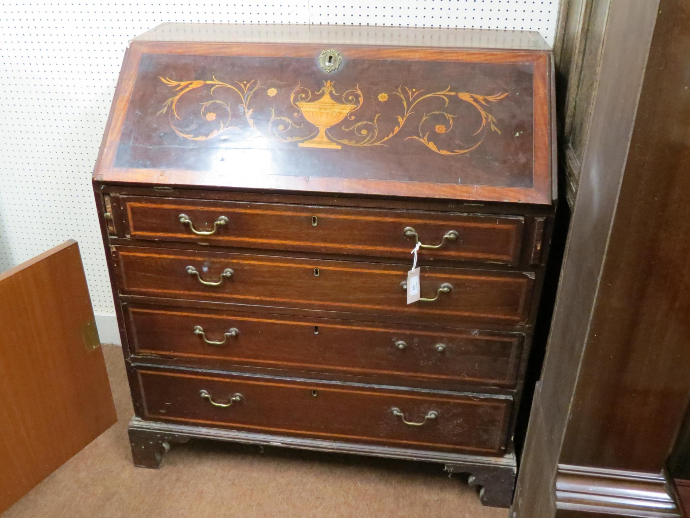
Input: Would you say the wooden cabinet at pixel (328, 238) is wider than 2 m? Answer yes or no.
Output: No.
Input: Please, the length of the drawer at pixel (325, 284)? Use m.
Output: 0.89 m.
Input: Longest visible extent of the paper auction tag at pixel (413, 279)? Use m.
Output: 0.13 m.
Input: If you measured straight from the top drawer at pixel (325, 229) to the wooden cabinet at pixel (328, 238) with a ruler, what would you get? Use m.
Output: 0.02 m.
Input: Figure out the length of the wooden panel at pixel (353, 128). Use m.
Output: 0.91 m.
Input: What is the true length of the top drawer at pixel (325, 229), not its size in pixels? Use m.
Output: 0.83 m.
